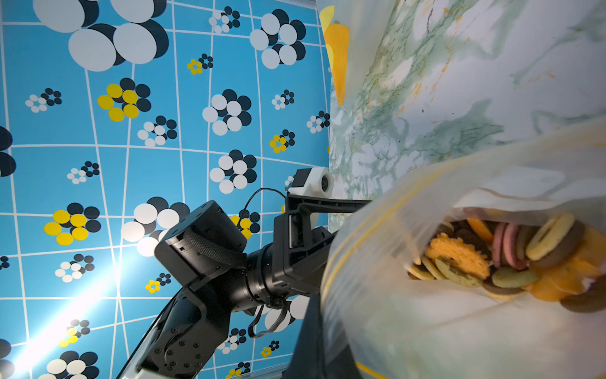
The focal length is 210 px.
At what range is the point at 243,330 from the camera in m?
0.627

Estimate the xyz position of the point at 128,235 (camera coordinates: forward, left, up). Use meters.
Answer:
(0.504, 0.446, -0.110)

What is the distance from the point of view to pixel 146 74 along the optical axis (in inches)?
18.83

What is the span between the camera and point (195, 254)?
20.4 centimetres

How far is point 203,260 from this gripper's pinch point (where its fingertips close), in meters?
0.158

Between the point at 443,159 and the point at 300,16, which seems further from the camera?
the point at 300,16

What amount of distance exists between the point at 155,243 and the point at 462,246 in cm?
63.0

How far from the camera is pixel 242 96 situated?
544 millimetres

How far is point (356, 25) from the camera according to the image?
0.285 m

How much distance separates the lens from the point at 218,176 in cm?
54.6

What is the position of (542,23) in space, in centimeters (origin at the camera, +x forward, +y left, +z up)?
(14.5, -15.7, 10.5)

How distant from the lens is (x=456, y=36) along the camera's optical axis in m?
0.207

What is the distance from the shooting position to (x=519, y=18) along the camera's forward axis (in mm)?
158

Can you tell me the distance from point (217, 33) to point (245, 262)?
530mm

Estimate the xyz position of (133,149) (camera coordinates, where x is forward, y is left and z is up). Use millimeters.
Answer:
(486, 418, 79)

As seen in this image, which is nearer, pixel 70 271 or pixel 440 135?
pixel 440 135

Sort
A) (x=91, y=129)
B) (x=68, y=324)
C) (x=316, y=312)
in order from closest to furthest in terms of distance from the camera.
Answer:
1. (x=316, y=312)
2. (x=91, y=129)
3. (x=68, y=324)

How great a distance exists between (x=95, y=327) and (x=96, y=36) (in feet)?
2.039

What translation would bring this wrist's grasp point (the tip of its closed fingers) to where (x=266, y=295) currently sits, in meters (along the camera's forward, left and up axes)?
(0.125, 0.051, -0.056)

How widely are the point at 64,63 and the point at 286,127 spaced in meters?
0.473

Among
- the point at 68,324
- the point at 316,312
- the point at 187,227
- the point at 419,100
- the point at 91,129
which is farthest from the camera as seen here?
the point at 68,324

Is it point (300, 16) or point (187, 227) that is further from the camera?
point (300, 16)

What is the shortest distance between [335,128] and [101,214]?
0.575 meters

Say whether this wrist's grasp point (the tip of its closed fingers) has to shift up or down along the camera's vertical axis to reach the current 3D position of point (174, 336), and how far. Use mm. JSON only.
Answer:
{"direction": "down", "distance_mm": 90}

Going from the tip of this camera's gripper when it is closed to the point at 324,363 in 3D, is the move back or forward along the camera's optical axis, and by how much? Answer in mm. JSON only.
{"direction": "back", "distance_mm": 36}

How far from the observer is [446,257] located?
0.486 ft

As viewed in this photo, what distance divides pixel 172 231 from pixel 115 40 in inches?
19.64
